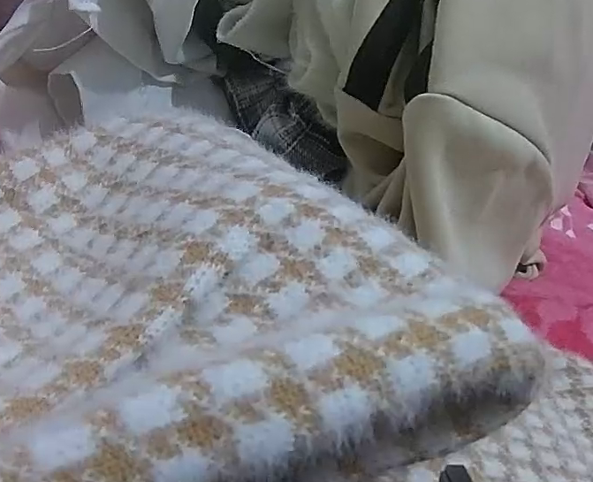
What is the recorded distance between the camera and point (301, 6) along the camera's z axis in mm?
257

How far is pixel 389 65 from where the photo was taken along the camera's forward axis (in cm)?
23.9

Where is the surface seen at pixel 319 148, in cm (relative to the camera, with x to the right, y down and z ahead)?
(0.9, -3.9, 27.9)

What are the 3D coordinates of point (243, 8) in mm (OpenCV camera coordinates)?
(-24, -98, 265)

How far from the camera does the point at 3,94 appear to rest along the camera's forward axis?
8.24 inches

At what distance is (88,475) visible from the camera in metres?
0.083

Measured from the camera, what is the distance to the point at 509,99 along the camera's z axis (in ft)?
0.782

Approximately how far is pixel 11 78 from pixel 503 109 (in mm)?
177

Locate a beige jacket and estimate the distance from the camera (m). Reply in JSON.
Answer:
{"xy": [498, 11], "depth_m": 0.232}

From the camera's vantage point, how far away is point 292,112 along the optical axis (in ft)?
0.915

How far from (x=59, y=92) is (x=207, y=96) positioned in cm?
8.4

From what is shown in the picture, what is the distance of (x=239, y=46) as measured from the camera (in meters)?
0.288

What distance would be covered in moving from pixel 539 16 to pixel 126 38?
16.3cm

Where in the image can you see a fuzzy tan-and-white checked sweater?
(57, 340)

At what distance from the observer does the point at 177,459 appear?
87 millimetres

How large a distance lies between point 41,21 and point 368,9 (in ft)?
0.393
